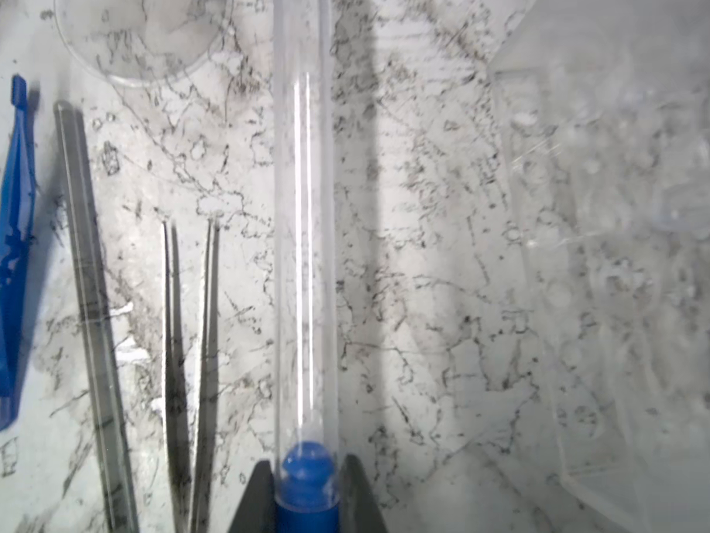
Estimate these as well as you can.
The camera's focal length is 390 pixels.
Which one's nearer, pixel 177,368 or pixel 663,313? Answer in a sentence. It's pixel 177,368.
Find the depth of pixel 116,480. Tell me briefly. Roughly 114 mm from the viewpoint.
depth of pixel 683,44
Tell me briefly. 158 mm from the camera.
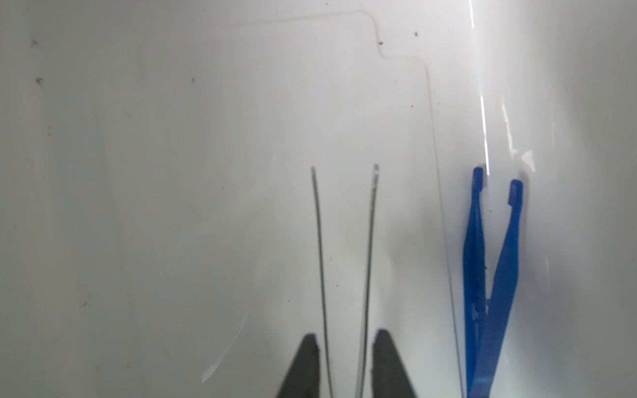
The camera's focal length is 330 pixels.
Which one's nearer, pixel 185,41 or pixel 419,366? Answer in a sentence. It's pixel 185,41.
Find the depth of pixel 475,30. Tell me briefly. Roughly 125 mm from the viewpoint.
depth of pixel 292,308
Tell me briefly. 146 mm from the camera.
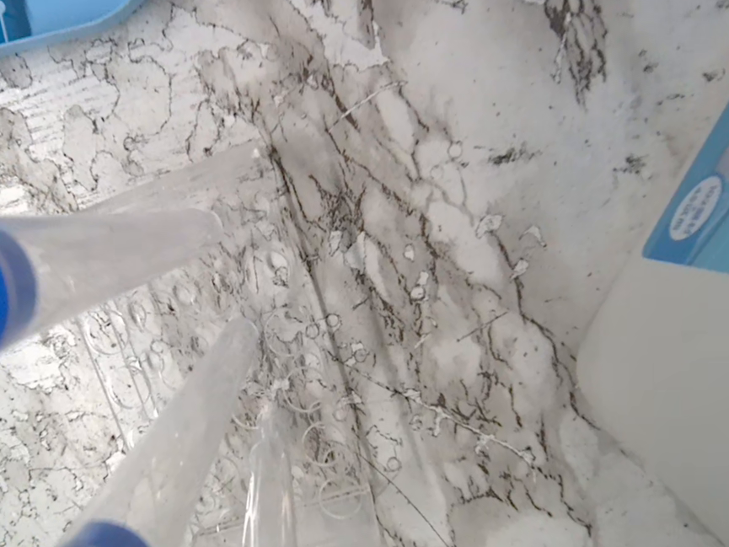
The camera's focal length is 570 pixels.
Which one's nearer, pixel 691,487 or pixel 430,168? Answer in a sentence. It's pixel 691,487.
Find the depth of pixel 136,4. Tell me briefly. Roughly 182 mm from the viewpoint.
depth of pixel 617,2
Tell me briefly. 209 mm from the camera.
